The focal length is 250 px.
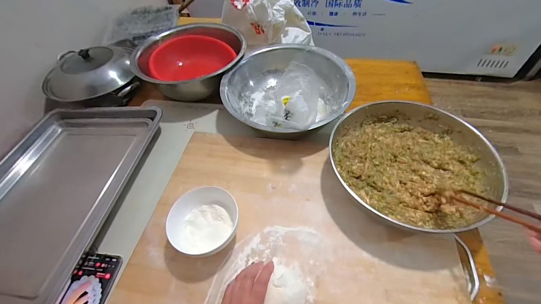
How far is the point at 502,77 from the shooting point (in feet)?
5.091

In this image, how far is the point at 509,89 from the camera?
151.4 centimetres

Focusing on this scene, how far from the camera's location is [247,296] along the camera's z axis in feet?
1.265

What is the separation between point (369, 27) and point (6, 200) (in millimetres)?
1683

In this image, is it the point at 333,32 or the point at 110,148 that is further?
the point at 333,32

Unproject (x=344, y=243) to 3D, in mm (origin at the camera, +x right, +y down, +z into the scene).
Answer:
(139, 171, 467)

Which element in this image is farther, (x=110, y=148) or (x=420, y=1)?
(x=420, y=1)

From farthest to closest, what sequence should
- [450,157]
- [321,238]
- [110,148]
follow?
1. [110,148]
2. [450,157]
3. [321,238]

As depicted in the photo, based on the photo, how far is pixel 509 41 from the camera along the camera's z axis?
1.349m

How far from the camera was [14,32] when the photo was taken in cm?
74.8

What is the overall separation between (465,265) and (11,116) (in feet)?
3.869

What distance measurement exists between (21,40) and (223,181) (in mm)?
794

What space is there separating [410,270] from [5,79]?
3.581ft

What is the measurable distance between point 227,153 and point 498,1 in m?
1.559

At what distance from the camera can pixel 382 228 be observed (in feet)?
1.571

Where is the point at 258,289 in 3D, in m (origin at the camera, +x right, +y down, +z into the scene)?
(-0.018, 0.215, 0.392)

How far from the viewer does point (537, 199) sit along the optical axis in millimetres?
1122

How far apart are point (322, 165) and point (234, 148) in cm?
22.1

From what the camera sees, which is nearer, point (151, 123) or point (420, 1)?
point (151, 123)

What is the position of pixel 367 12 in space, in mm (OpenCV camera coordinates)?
(532, -761, 1364)

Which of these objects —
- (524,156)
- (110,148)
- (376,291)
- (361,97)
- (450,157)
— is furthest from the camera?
(524,156)

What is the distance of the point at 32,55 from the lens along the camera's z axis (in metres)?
0.796

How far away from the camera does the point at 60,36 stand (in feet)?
3.041
